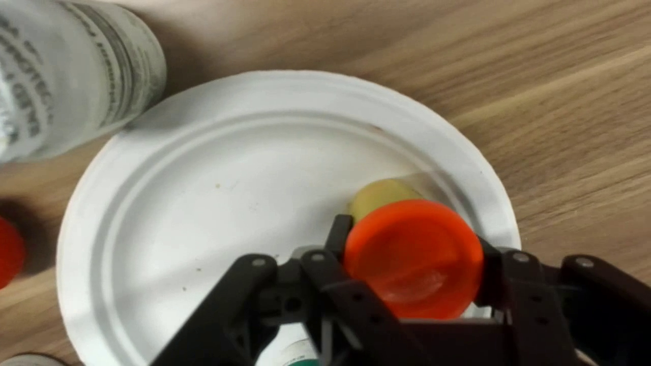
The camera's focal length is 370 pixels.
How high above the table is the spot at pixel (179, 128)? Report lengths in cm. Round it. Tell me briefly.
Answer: Relative to the table, the height of the spot at pixel (179, 128) is 2 cm.
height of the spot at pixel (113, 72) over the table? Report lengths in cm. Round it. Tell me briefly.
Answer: Measured up from the table, the spot at pixel (113, 72) is at 5 cm.
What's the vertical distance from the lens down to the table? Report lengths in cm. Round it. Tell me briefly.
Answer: The camera is 17 cm above the table.
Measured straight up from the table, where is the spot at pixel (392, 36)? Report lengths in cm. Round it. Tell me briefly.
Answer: Measured up from the table, the spot at pixel (392, 36) is at 0 cm.
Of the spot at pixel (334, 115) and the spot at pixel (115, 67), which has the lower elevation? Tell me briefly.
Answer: The one that's lower is the spot at pixel (334, 115).
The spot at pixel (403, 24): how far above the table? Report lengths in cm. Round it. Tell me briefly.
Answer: Relative to the table, the height of the spot at pixel (403, 24) is 0 cm.
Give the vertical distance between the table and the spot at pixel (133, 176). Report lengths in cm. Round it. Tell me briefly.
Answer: Measured up from the table, the spot at pixel (133, 176) is at 2 cm.
